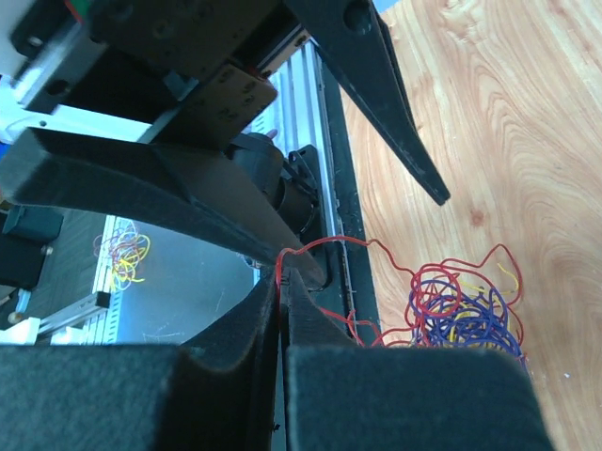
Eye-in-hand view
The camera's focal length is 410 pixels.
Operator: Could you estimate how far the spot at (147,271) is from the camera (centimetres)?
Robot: ~71.0 cm
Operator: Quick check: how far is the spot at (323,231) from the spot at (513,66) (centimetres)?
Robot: ~26.2 cm
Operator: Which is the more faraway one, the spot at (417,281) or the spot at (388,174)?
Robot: the spot at (388,174)
